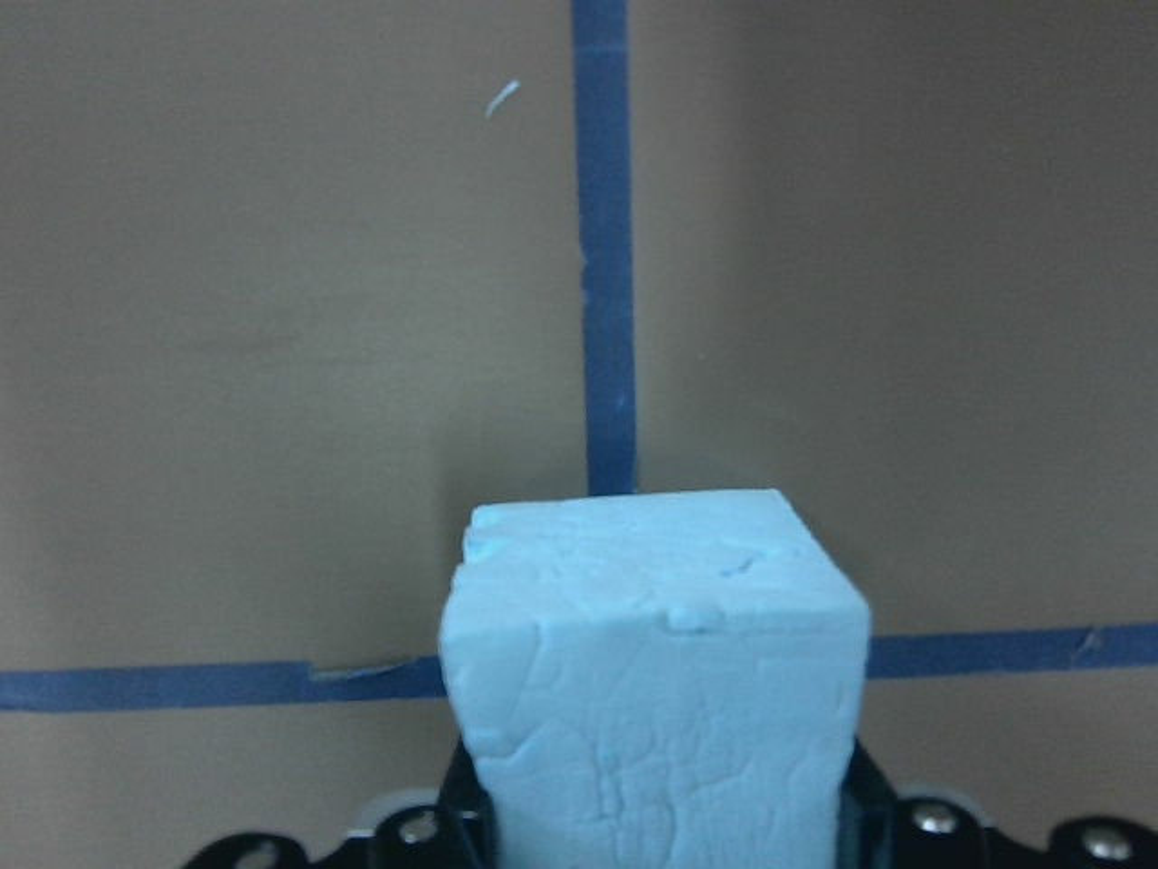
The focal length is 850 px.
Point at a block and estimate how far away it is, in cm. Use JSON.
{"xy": [654, 652], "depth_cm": 12.6}
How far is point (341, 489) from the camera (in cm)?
17.9
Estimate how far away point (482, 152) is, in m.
0.16
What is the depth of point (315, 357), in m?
0.17
